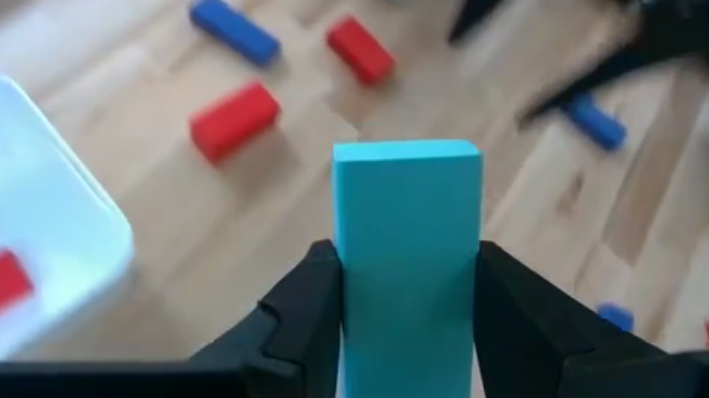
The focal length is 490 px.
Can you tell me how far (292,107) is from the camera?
39.5 cm

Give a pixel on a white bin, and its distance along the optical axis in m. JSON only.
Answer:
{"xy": [42, 211], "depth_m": 0.320}

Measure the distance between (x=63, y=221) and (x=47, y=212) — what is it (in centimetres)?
1.2

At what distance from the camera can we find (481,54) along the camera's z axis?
0.469m

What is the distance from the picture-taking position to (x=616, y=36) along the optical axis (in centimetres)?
53.3

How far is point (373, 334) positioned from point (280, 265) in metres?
0.256

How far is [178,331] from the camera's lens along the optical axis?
31.9cm

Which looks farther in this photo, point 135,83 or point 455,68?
point 455,68

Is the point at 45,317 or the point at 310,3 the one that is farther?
the point at 310,3

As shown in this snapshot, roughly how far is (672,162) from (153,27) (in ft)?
1.661

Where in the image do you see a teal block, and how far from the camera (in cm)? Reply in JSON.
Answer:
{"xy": [406, 278], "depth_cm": 9.9}

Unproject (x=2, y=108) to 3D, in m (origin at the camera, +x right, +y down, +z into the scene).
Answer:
(-0.205, -0.053, 0.282)

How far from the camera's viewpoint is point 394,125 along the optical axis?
1.361ft

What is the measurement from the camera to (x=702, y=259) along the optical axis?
45.7 centimetres

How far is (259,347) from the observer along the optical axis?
0.206 feet

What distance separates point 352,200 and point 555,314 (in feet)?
0.134

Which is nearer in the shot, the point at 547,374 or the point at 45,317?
the point at 547,374

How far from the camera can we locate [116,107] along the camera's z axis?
356mm

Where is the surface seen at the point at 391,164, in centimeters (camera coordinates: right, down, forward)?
(0.7, -0.7, 9.3)
